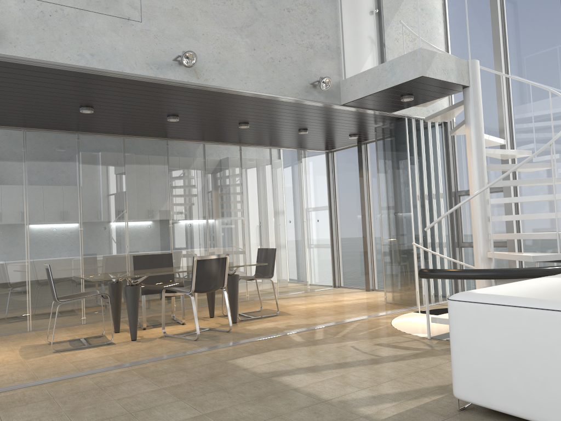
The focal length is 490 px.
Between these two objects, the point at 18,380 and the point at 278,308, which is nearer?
the point at 18,380

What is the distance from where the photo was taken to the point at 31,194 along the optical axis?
652 centimetres

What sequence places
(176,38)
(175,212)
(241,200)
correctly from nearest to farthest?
(176,38), (175,212), (241,200)

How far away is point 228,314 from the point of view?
5705mm

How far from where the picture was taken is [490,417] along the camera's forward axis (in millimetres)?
2827

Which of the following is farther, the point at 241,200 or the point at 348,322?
the point at 241,200

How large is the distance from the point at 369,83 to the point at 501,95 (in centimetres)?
219

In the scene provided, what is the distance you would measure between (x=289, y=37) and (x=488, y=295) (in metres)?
3.98

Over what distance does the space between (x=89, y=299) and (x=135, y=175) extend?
1923 mm

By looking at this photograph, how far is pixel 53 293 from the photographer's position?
5.22 metres

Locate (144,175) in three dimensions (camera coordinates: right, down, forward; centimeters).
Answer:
(-207, -53, 742)

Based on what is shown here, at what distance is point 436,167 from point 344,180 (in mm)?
2393

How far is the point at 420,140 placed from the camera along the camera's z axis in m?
7.05

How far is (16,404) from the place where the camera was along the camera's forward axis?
3487 mm

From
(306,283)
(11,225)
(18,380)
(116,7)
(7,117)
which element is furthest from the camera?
(306,283)

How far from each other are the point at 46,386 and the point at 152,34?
3.28 meters

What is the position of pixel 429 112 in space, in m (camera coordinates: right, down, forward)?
(2.19, -1.44, 7.12)

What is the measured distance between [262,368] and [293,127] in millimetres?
4112

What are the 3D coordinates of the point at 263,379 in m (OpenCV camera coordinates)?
(-0.13, 1.32, 3.80)

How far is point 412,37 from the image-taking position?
701 cm

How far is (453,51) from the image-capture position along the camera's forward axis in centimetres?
738

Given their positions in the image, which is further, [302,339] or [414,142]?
[414,142]

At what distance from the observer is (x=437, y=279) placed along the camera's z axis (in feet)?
23.2
